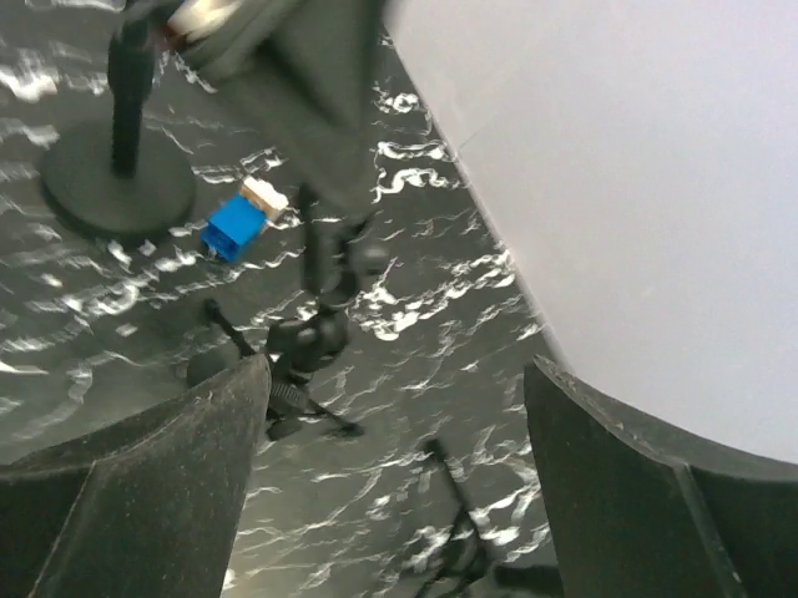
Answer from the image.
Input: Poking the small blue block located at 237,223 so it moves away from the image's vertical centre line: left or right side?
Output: right
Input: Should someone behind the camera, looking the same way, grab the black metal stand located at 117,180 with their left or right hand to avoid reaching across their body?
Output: left
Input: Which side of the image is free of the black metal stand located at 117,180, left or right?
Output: right
